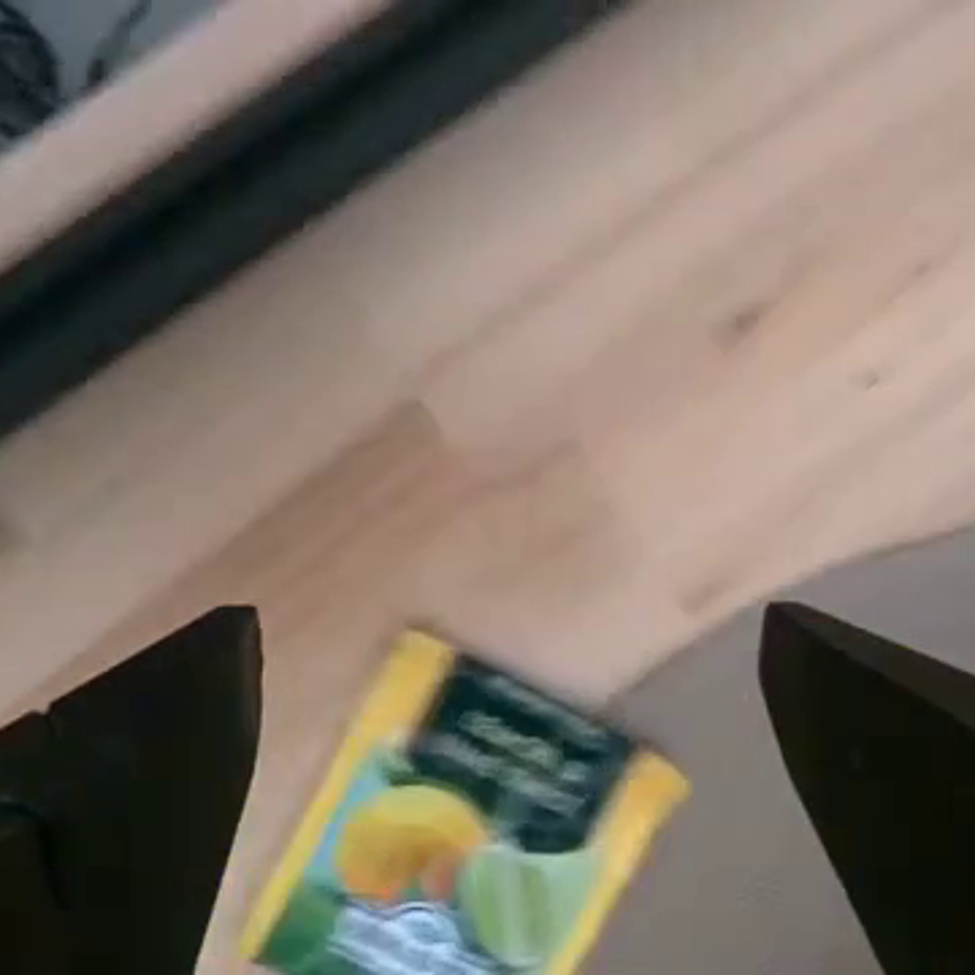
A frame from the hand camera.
Along the gripper's pointing direction, how far is the fingertip plane from the yellow-green tea packet seen at x=461, y=816?
(A) 0.060 meters
(B) 0.042 meters
(C) 0.086 meters
Answer:
(B)
How far left or right should I steer the arm to line up with the yellow-green tea packet seen at x=461, y=816?
Answer:
Left by 0.006 meters.
